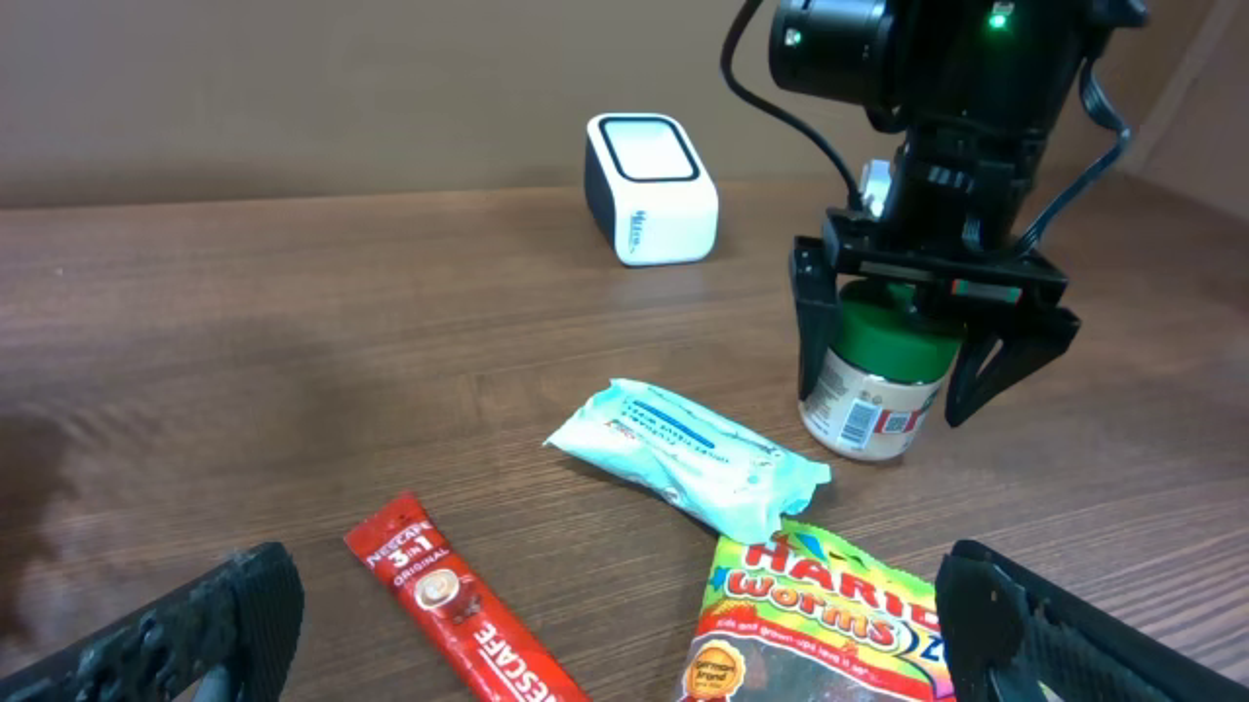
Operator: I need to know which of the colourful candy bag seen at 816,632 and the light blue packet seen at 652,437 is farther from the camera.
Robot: light blue packet
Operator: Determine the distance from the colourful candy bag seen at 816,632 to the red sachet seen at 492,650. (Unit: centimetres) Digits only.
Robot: 12.4
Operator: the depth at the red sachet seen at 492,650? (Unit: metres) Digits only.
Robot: 0.240
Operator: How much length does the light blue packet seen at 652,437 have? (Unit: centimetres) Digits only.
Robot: 12.0
